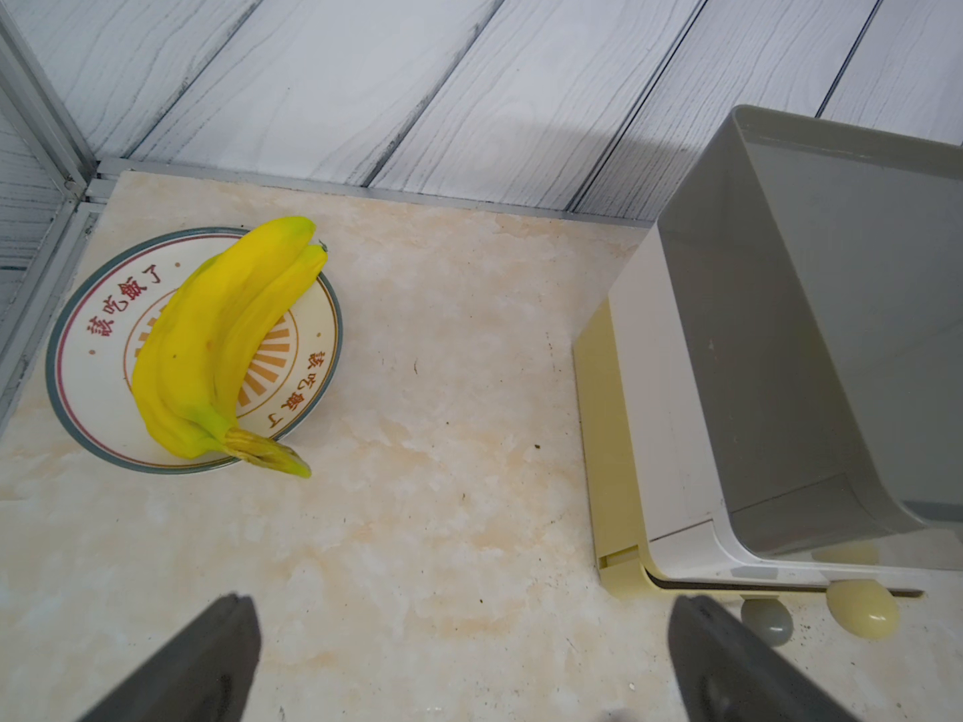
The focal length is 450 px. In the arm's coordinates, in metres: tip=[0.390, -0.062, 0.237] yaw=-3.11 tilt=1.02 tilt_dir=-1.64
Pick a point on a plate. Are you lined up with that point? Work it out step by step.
Plate: at (111, 312)
Where the gripper would land if lowered vertically: (390, 633)
Gap right in the picture ≈ -0.224 m
Gap up in the picture ≈ 0.195 m
Picture right, in the arm's axes = (cos(yaw), sin(yaw)) = (cos(-3.11), sin(-3.11)) = (-1.000, -0.032)
Picture up, in the arm's axes = (-sin(yaw), cos(yaw)) = (0.032, -1.000)
Move = gap right · picture right + gap up · picture up = -0.224 · (-1.000, -0.032) + 0.195 · (0.032, -1.000) = (0.230, -0.188) m
New position = tip + move = (0.390, -0.062) + (0.230, -0.188) = (0.620, -0.250) m
Length of the move = √(0.230² + (-0.188)²) = 0.297 m
Lined up (within 0.02 m)? 0.297 ≥ 0.02, so no
